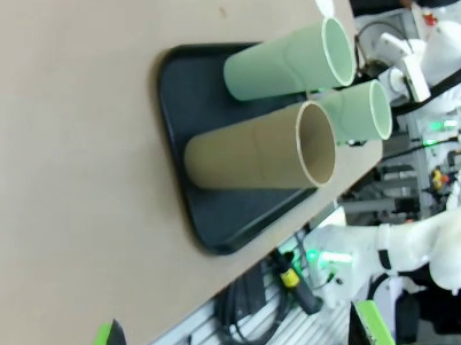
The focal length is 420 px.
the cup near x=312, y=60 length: 7 inches
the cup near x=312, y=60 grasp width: 3 inches
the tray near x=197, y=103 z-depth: 20 inches
